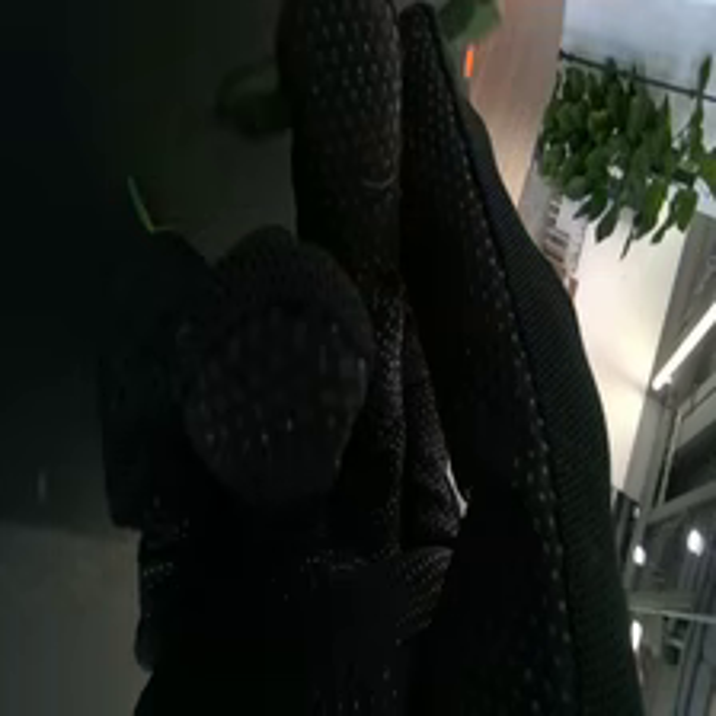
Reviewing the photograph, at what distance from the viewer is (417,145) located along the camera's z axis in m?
0.073

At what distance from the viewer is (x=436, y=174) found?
0.071m

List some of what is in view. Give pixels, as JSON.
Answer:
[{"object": "green leaf", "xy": [257, 100]}]
